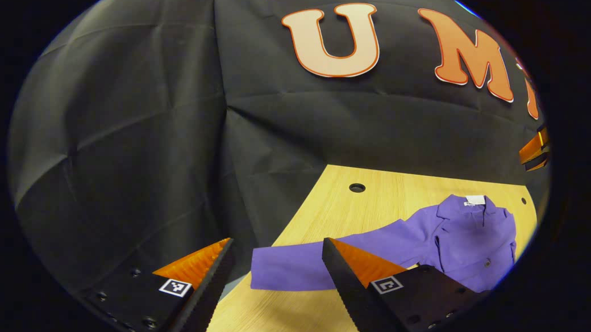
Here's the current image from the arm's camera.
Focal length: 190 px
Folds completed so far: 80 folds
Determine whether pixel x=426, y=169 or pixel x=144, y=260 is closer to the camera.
The closer one is pixel x=144, y=260.
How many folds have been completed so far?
80 folds
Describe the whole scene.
A purple garment with a collar lies on a light wooden table, one sleeve stretched out to the left. Dark cloth hangs behind the table, with large letters along the top. Two black and orange gripper fingers reach in from the bottom of the view.
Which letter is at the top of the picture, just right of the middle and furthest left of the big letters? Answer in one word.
U
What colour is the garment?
Purple
